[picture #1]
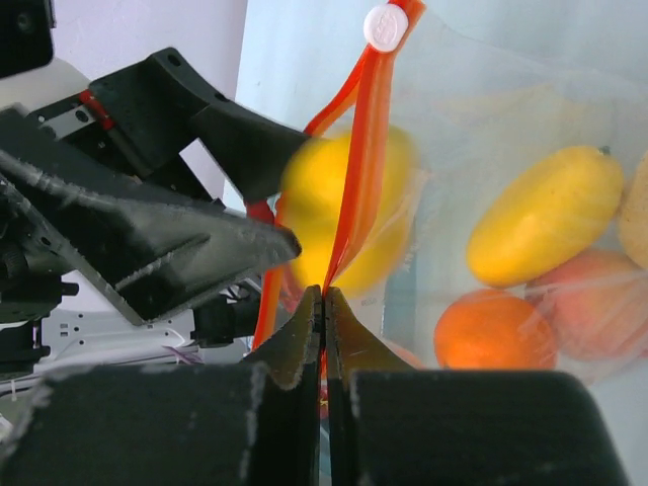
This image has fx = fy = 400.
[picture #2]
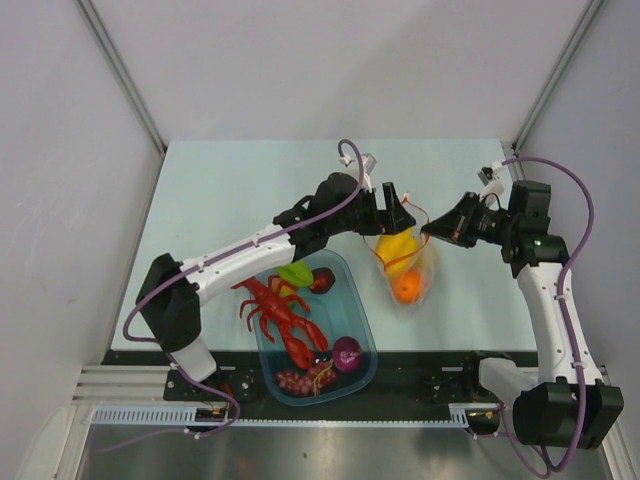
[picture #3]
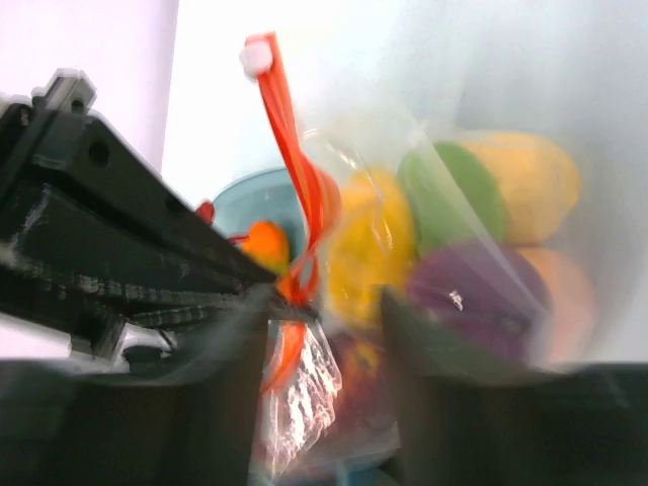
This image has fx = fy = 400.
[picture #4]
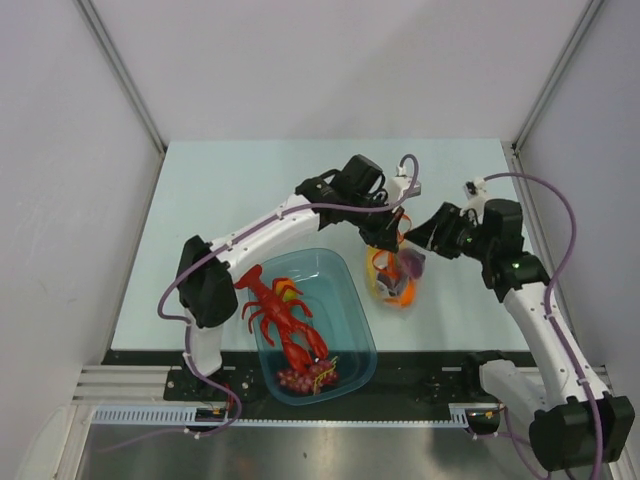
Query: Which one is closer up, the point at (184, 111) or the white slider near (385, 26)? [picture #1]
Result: The white slider near (385, 26).
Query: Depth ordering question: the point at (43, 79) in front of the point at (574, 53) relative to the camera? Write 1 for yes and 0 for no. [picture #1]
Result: 1
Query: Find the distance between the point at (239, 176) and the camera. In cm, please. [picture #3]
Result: 58.7 cm.
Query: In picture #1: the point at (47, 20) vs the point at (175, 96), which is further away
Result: The point at (175, 96).
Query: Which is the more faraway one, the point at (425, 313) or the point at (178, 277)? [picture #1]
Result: The point at (425, 313).
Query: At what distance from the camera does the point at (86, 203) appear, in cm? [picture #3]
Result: 12.6 cm.
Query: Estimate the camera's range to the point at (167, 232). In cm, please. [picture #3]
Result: 14.5 cm.
